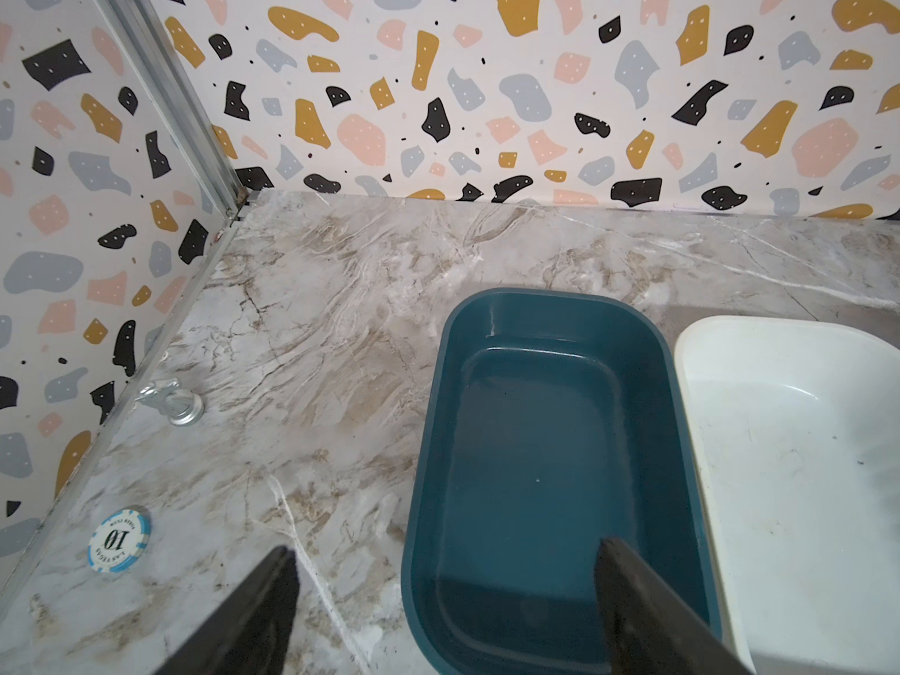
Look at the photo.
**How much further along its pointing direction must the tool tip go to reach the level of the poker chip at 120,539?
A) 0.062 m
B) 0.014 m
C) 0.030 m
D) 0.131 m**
D)

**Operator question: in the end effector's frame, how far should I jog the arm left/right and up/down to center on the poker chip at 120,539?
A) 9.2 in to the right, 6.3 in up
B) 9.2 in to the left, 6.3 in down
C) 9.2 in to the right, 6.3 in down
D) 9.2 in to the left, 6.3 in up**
B)

